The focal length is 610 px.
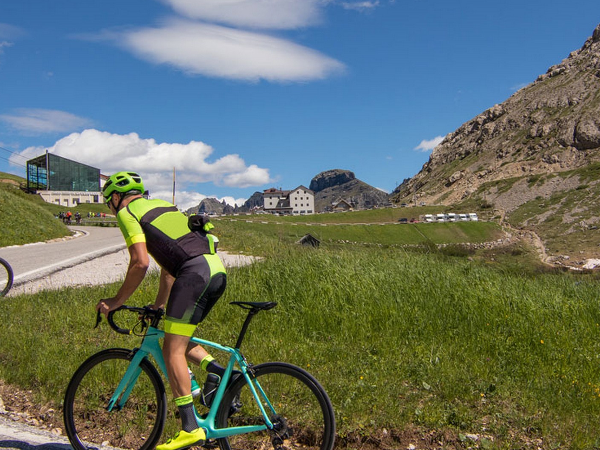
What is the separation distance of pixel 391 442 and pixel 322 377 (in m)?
1.28

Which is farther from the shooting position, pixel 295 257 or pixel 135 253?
pixel 295 257

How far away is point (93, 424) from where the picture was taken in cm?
561

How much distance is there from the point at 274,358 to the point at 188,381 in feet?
8.86

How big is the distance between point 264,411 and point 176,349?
2.66ft

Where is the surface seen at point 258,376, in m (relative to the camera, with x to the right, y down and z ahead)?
(-0.30, 1.15, 4.69)

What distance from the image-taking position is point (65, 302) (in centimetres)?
1056

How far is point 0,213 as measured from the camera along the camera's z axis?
29.9 m

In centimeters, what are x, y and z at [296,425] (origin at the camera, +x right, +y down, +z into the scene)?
(-2, 151, 465)

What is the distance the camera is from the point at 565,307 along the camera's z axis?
9.44 m

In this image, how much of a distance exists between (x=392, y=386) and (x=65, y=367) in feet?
11.8

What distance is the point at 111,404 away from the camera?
5.22m

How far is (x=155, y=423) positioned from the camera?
188 inches

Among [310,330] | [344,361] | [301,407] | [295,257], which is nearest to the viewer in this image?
[301,407]

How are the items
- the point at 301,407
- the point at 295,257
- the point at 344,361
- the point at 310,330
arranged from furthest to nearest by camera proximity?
1. the point at 295,257
2. the point at 310,330
3. the point at 344,361
4. the point at 301,407

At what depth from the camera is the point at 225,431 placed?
184 inches

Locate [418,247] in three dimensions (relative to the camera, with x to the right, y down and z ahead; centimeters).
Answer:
(400, 79, 2028)

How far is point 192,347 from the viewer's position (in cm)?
486

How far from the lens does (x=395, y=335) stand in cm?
806

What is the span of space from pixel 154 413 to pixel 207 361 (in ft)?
4.35

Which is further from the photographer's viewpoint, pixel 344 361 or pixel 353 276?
pixel 353 276

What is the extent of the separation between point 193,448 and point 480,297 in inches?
215

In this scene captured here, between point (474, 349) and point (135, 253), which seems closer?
point (135, 253)
